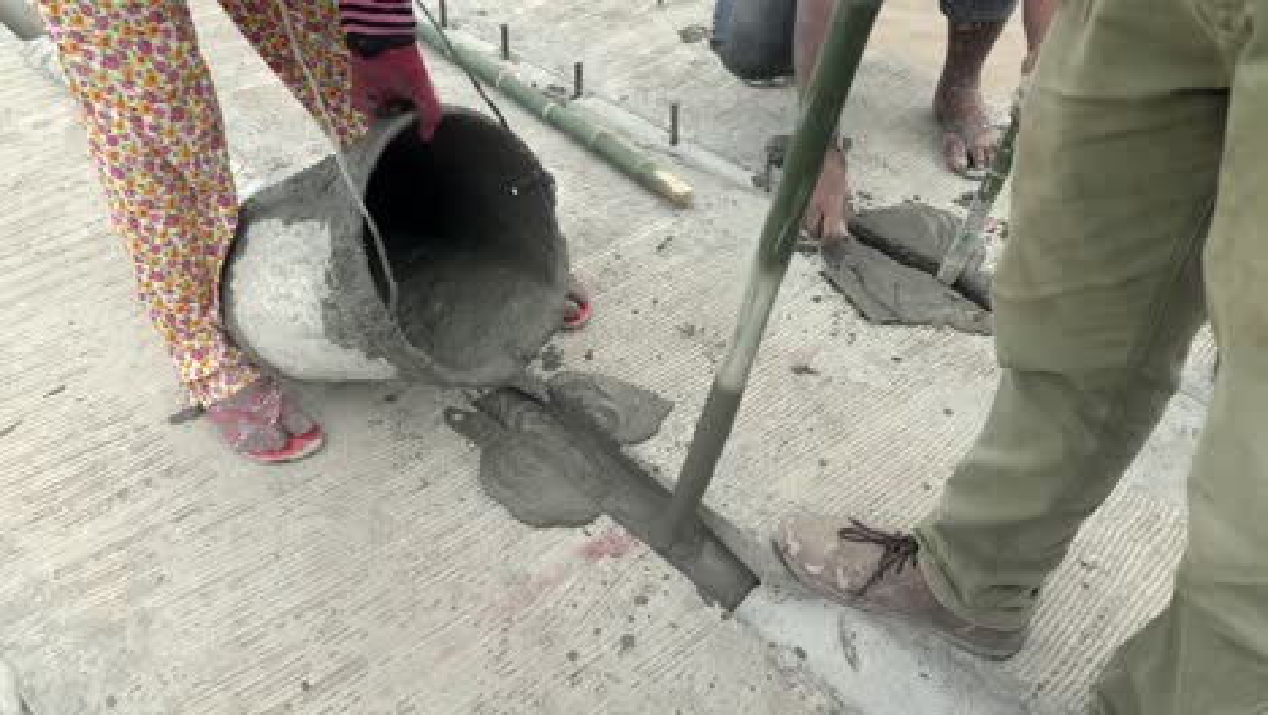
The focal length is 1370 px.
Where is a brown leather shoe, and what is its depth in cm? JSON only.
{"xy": [881, 580], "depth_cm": 150.4}
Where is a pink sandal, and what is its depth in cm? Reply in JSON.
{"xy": [266, 426], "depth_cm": 164.6}
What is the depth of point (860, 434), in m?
1.720
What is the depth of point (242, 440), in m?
1.642
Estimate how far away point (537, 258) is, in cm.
171.5
